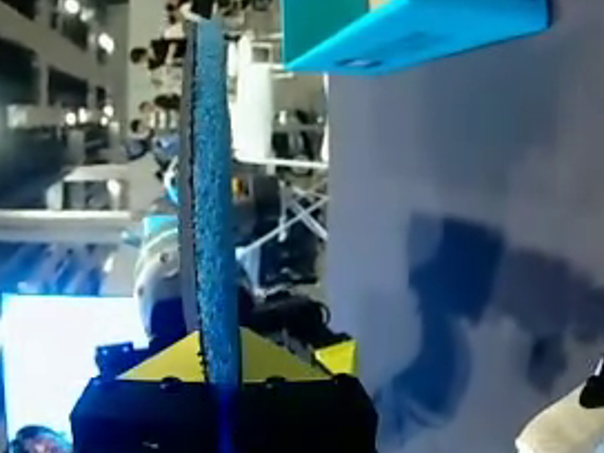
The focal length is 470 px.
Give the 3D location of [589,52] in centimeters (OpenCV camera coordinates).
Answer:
(22.4, -11.9, 28.8)

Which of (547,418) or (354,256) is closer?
(547,418)

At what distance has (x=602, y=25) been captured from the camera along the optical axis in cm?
26.8

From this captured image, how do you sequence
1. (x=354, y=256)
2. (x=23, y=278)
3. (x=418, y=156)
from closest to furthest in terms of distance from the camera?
1. (x=418, y=156)
2. (x=354, y=256)
3. (x=23, y=278)

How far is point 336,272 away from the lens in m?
0.896

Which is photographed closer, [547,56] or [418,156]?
[547,56]

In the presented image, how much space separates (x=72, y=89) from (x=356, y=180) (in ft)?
23.939

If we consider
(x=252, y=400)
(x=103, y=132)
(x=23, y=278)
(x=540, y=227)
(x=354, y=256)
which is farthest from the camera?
(x=103, y=132)

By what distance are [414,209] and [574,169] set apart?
27.6 centimetres

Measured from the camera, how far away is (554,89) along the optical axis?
1.096 ft

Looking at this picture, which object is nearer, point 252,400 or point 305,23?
point 252,400

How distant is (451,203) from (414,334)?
7.47 inches

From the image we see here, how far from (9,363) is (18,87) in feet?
20.431

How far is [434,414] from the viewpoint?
21.22 inches

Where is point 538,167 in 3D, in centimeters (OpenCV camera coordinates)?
(20.5, -4.3, 36.5)

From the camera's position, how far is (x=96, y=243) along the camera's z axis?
575.0cm

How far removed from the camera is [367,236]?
0.746 m

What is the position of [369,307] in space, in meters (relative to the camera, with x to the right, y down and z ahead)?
(0.110, 0.130, 0.740)

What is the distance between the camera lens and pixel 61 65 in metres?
6.528

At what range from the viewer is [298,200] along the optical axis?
114.80 inches

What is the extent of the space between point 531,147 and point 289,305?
254 millimetres

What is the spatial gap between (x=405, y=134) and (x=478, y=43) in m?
0.203

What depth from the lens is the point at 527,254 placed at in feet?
1.267
